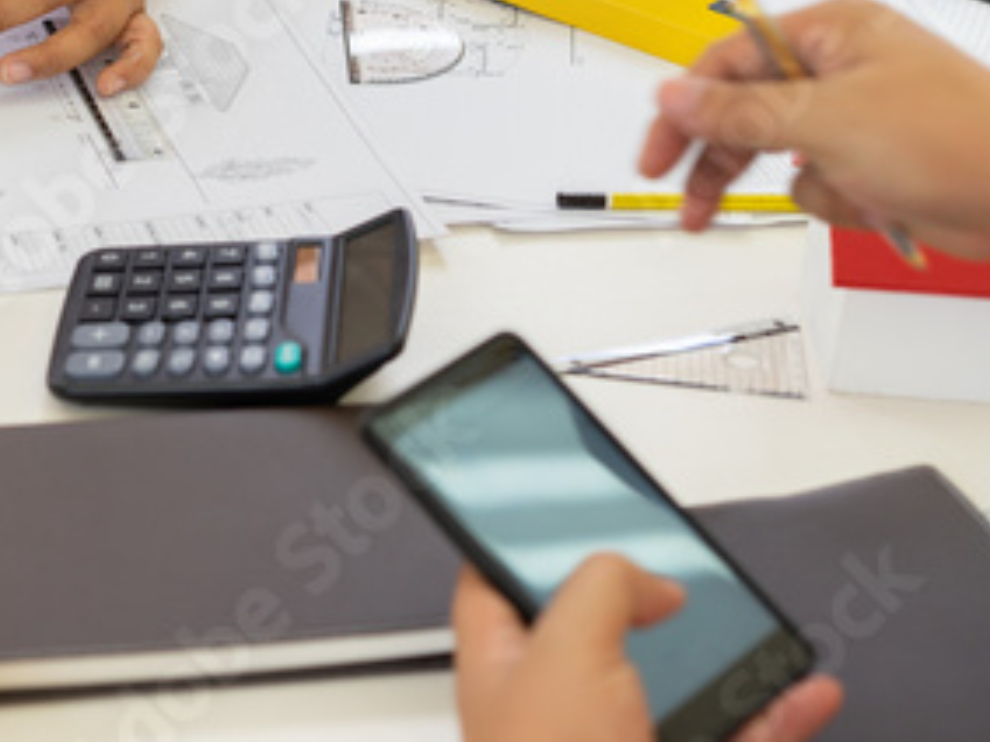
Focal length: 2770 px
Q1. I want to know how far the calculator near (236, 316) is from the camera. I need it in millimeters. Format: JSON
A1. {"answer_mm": 1162}

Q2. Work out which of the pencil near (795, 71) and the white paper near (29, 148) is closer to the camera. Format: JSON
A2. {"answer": "pencil"}

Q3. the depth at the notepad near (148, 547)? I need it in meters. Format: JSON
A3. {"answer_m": 1.045}

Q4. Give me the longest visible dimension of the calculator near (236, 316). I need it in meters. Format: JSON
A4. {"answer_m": 0.150}

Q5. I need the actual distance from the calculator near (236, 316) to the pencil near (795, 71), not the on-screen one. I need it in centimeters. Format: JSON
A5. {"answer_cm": 25.1}

